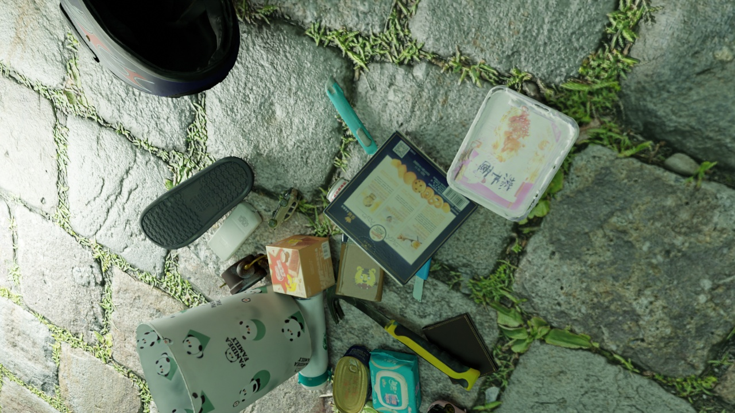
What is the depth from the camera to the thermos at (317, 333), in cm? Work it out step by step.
Opposite edges: (310, 297), (314, 389)
Real span parallel to the image plane ≈ 18.7 cm
Span in the image = √((314 - 310)² + (389 - 297)²) = 92 px
Focal length ≈ 530 px
Distance from the camera = focal length × real span / span in the image = 530 × 18.7 / 92 = 107.7 cm
